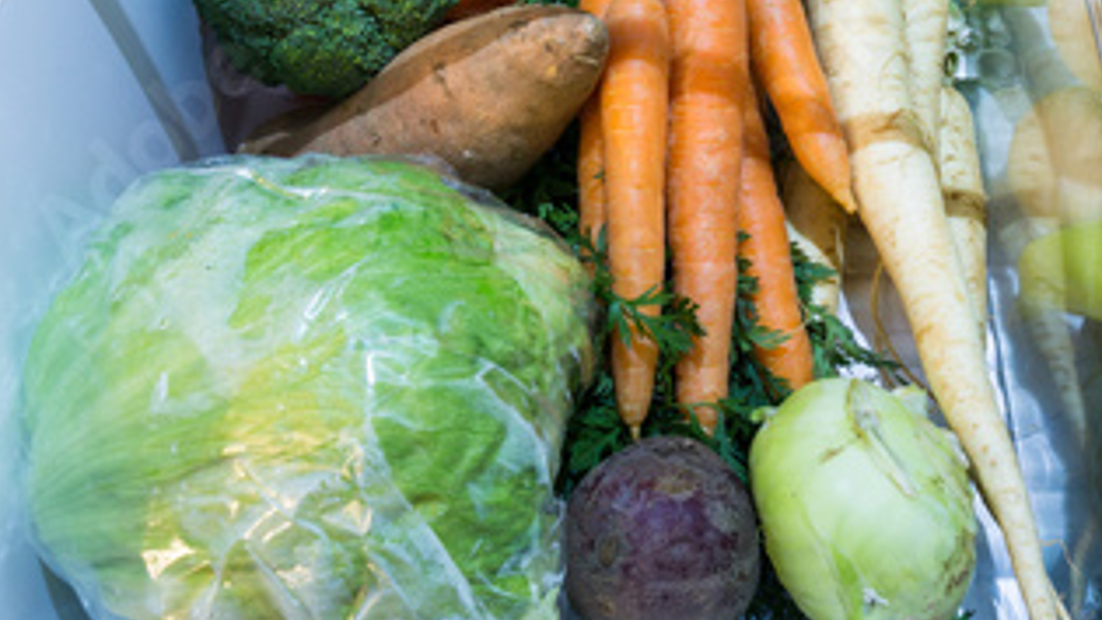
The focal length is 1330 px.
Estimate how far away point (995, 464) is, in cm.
43.6
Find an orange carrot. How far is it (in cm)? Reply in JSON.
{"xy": [704, 159], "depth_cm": 47.0}
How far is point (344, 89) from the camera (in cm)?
47.2
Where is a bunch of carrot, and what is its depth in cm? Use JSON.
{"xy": [697, 120], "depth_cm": 47.6}
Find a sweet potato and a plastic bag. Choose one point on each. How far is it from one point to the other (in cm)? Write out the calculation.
Sweet potato: pixel (463, 96), depth ≈ 44.2 cm
Plastic bag: pixel (313, 425), depth ≈ 34.6 cm
Offset in the image plane ≈ 9.6 cm
Depth offset = 44.2 − 34.6 = 9.6 cm
Distance = √(offset in the image plane² + depth offset²) = √(9.6² + 9.6²) = 13.6 cm
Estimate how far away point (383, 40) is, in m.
0.468
